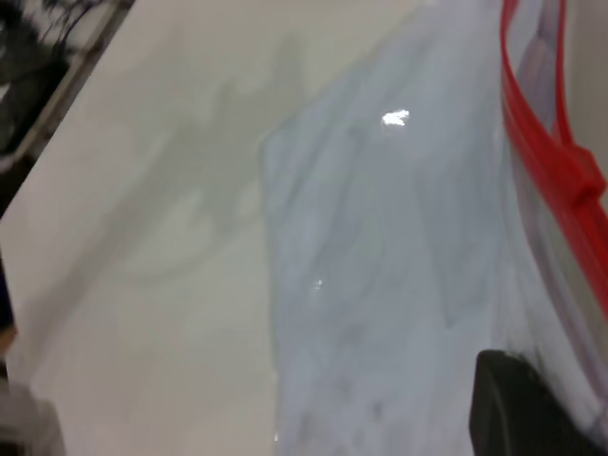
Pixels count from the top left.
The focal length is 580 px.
Operator: Along the viewing direction, how far away is the surface at (x=86, y=161)?
A: 289 centimeters
B: 134 centimeters
C: 62 centimeters
D: 29 centimeters
Robot: C
Operator: Quick check: how far is the surface at (x=139, y=199) from the surface at (x=65, y=302)?
A: 42 centimeters
B: 18 centimeters
C: 28 centimeters
D: 12 centimeters
Robot: D
Operator: Would you say the surface at (x=143, y=404) lies more than 70 centimeters from where the camera is?
A: No
B: Yes
Robot: A
Operator: In this picture, how far from the camera is the surface at (x=141, y=99)?
A: 41 centimeters
B: 58 centimeters
C: 28 centimeters
Robot: B
Operator: Please tell me the depth of the surface at (x=139, y=199) as seen from the camera.
A: 50 centimeters
B: 89 centimeters
Robot: A
Operator: What depth does the camera see the surface at (x=162, y=439) at?
A: 15 centimeters
B: 22 centimeters
C: 10 centimeters
D: 34 centimeters
Robot: D
Operator: Checking: how far is the surface at (x=162, y=439) from the surface at (x=141, y=99)?
A: 64 centimeters
B: 36 centimeters
Robot: B
